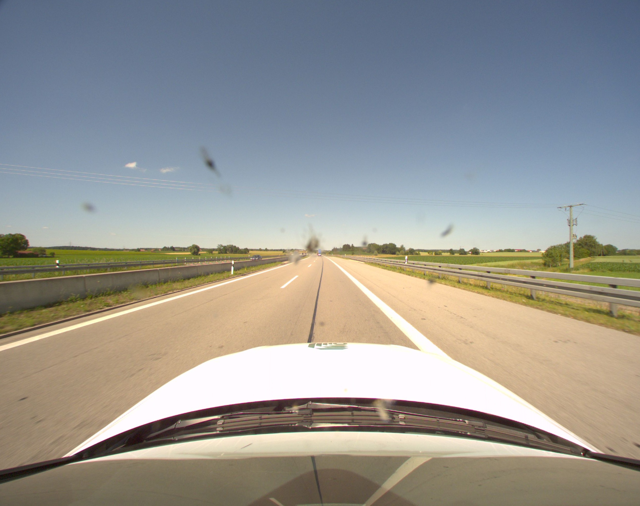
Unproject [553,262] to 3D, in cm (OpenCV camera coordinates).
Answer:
(6072, 270, 6338)

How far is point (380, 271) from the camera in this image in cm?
1897

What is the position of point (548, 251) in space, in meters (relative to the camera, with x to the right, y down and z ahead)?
(59.55, -0.03, 63.77)

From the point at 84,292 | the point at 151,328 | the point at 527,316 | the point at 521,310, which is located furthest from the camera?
the point at 84,292

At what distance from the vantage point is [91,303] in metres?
7.43

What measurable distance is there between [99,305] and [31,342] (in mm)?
3209

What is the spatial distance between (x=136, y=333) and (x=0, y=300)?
439 cm

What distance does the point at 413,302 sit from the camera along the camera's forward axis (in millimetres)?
7283

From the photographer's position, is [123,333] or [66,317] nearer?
[123,333]

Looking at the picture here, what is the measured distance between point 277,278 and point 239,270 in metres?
7.48

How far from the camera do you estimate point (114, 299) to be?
8.08 m

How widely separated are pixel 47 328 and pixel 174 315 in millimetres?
2486

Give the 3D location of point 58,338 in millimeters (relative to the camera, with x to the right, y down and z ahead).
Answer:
(-5161, 1662, 4648)

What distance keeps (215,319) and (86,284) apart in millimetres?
5951

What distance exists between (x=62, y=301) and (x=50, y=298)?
0.93 ft

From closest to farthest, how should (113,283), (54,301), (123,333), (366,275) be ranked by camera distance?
(123,333), (54,301), (113,283), (366,275)

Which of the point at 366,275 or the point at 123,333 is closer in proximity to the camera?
the point at 123,333

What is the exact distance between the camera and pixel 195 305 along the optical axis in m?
7.57

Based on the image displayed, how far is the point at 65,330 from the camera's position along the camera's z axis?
5112mm

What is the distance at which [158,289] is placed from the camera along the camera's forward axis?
10.2m

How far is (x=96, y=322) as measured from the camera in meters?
5.72

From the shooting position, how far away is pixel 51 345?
4.26 m

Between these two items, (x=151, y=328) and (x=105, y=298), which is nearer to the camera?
(x=151, y=328)
